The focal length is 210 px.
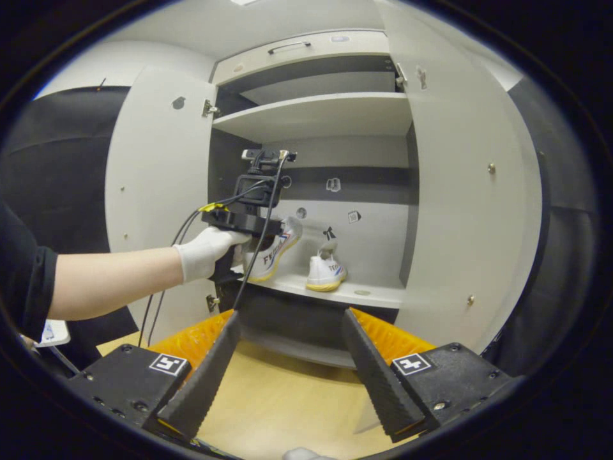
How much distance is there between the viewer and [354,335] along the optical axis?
0.386 ft

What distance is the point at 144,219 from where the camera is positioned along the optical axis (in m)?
0.299

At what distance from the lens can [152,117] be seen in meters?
0.260

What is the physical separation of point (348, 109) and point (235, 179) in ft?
1.267

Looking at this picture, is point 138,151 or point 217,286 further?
point 217,286

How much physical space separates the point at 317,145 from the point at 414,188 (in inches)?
13.28

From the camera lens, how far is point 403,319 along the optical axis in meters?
0.300

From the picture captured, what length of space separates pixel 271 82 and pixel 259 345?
82.6cm

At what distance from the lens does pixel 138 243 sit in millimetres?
288

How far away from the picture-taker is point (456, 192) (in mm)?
176

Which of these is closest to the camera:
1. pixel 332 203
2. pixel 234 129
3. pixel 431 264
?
pixel 431 264

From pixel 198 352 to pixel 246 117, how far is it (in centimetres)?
51.8

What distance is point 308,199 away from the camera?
0.650 m

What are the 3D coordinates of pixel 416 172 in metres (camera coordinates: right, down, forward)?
(0.281, -0.166, 0.446)

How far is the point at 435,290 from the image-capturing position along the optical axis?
211 millimetres

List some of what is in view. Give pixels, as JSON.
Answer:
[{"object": "pale wooden bench", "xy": [287, 396]}]

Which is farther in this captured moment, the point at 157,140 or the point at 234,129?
the point at 234,129

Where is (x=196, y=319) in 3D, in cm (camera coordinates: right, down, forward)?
(-27.9, 26.3, 42.2)
